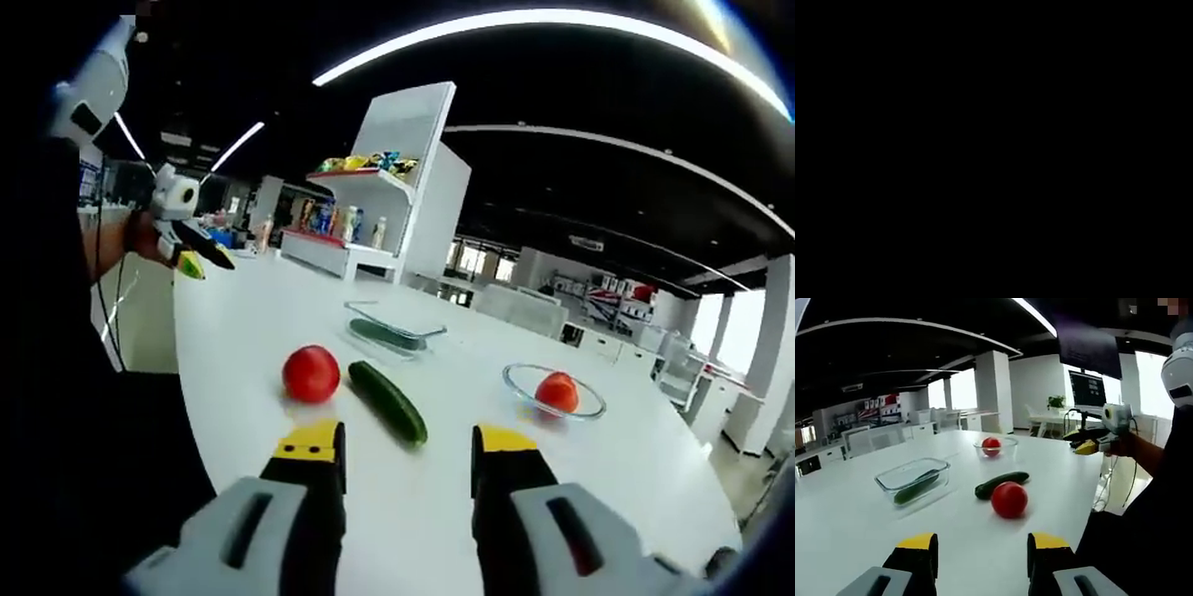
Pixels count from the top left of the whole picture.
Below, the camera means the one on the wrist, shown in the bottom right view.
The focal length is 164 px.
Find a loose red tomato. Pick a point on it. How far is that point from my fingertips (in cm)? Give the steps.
Where the fingertips would meet: pixel (978, 518), depth ≈ 12.4 cm
Loose red tomato: pixel (1009, 499), depth ≈ 28.2 cm
Forward = object depth - fingertip depth = 28.2 - 12.4 = 15.8 cm
Right of the fingertips ≈ 5.2 cm
Down from the fingertips ≈ 2.8 cm
Total distance = sqrt(forward^2 + right^2 + down^2) = sqrt(15.8^2 + 5.2^2 + 2.8^2) = 16.9 cm
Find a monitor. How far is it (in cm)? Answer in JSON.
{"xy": [1086, 391], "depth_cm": 81.3}
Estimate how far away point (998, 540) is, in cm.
23.9
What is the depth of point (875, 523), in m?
0.271
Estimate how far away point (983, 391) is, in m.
4.462
